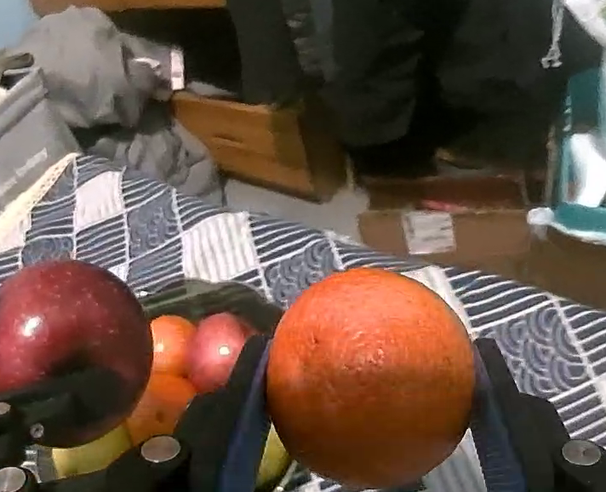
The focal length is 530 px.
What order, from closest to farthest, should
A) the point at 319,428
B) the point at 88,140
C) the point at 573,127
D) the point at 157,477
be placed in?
the point at 157,477 → the point at 319,428 → the point at 573,127 → the point at 88,140

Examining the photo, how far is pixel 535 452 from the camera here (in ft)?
0.24

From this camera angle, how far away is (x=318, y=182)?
1028 mm

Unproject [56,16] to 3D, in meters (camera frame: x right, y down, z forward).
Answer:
(-0.500, -0.439, 0.886)

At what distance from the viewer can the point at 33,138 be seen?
66.6 centimetres

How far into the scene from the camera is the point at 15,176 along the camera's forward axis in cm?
65.7

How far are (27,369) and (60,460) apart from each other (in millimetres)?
249

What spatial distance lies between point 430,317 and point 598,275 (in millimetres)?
539

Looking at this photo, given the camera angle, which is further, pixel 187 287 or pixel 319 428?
pixel 187 287

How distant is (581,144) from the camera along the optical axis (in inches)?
22.70

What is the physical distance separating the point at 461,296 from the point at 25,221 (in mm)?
542

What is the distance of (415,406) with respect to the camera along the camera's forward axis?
0.298ft

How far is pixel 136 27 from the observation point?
104.7cm

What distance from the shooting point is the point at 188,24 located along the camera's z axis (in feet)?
3.41

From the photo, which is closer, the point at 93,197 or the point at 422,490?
the point at 422,490

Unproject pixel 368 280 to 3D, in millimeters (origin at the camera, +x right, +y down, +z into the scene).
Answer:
(13, 7, 107)

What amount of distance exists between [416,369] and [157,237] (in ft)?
1.62

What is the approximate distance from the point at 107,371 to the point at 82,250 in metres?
0.46

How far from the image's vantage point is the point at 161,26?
1.05 m

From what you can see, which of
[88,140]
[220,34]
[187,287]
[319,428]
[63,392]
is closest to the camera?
[319,428]

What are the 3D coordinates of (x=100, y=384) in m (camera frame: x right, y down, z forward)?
(-0.069, 0.046, 0.164)

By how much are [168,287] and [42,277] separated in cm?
32.7
